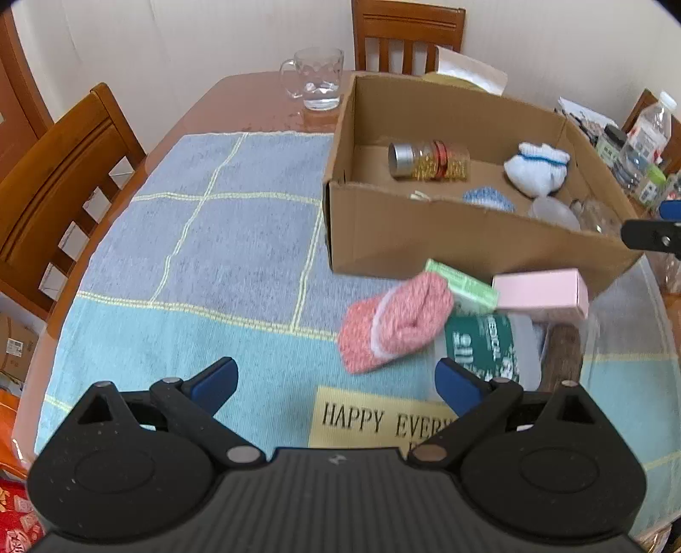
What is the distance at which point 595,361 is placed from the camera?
0.223 meters

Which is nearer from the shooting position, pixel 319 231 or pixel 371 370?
pixel 371 370

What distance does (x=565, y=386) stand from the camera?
0.078 metres

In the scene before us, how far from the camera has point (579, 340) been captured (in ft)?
0.684

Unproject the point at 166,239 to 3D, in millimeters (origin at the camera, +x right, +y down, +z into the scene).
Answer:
(-187, -51, 307)

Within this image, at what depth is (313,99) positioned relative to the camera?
1.454ft

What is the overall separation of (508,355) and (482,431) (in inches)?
6.15

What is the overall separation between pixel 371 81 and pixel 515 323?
0.961 feet

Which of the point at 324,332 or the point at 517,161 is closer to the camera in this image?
the point at 324,332

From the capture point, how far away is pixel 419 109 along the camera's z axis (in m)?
0.327

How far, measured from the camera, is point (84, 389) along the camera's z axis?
21.7 centimetres

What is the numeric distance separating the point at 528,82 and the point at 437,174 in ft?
3.299

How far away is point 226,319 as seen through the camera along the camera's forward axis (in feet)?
0.846

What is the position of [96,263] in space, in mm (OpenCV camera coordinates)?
(-282, -26, 291)

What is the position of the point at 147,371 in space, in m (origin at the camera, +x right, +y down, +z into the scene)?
(-0.164, 0.073, 0.230)

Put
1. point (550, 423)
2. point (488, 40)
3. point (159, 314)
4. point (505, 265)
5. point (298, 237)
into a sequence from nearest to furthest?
point (550, 423)
point (505, 265)
point (159, 314)
point (298, 237)
point (488, 40)

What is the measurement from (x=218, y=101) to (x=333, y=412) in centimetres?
56.9

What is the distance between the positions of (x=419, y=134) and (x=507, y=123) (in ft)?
0.377

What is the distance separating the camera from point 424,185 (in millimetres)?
342

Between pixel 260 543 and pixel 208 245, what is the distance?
0.301 meters

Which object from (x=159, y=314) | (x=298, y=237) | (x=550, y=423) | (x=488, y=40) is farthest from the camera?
(x=488, y=40)

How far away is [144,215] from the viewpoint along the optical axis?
329mm

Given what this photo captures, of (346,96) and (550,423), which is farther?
(346,96)
